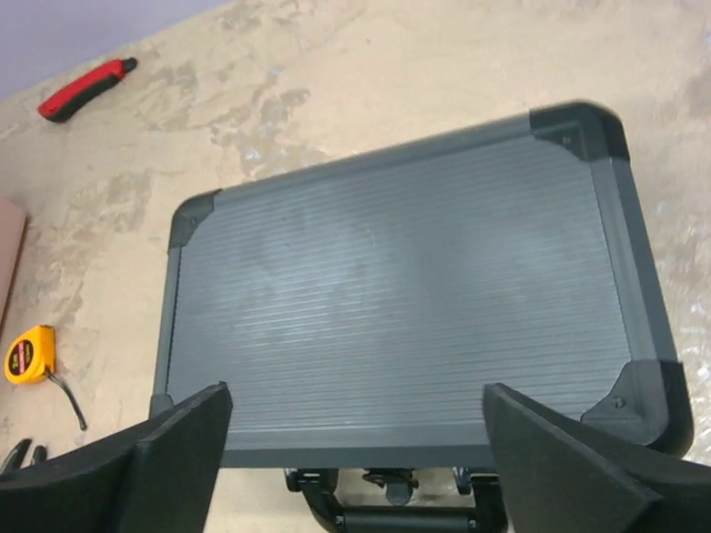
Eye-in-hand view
Query: which of the point at 700,32 and the point at 471,456 does the camera see from farther away
Result: point at 700,32
Query: What is the distance between the camera and the point at 501,159 in mm? A rough figure will do. Just the number.
Result: 293
Query: From where the camera sits, does the point at 163,439 lie nearer than the point at 681,473? (yes/no)
Result: No.
Query: Is the point at 658,288 farther from the camera than the point at 147,204, or is it the other way around?
Result: point at 147,204
